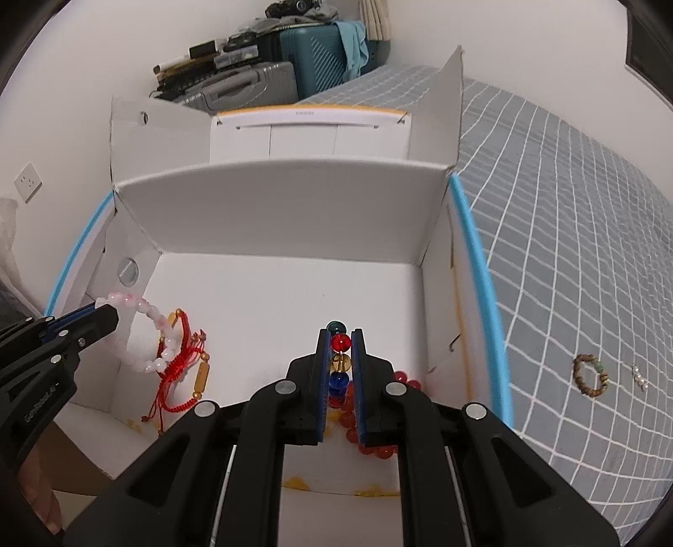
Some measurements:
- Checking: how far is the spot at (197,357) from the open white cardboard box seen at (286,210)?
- ~163 millimeters
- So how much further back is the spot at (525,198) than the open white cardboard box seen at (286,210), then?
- ~143 millimeters
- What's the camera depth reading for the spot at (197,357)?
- ~212 millimeters
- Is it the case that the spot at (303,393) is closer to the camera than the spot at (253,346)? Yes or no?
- yes
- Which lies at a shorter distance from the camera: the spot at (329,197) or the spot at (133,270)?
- the spot at (329,197)
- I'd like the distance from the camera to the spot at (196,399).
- ~188 millimeters
